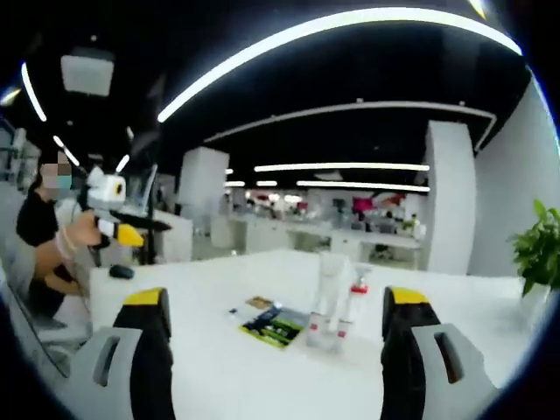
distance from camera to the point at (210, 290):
50.3 cm
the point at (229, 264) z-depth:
79.5 cm
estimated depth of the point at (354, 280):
33.5 cm
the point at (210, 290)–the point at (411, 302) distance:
55.0 cm
